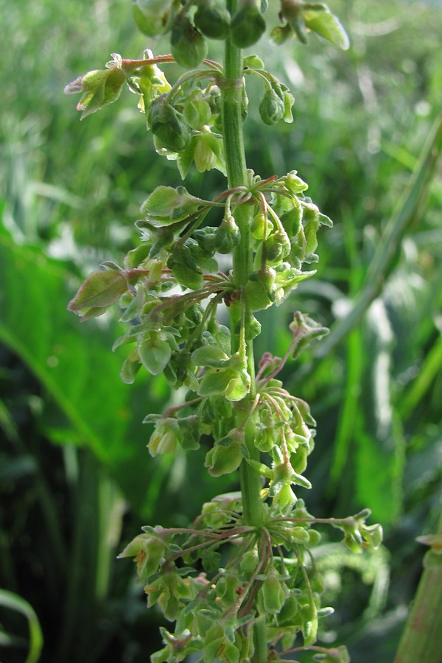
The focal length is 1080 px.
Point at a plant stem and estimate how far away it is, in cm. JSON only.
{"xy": [241, 278], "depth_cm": 11.0}
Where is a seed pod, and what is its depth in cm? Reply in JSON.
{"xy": [168, 124], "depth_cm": 10.1}
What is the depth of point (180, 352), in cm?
10.9
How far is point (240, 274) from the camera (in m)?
0.110
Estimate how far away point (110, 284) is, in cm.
11.1
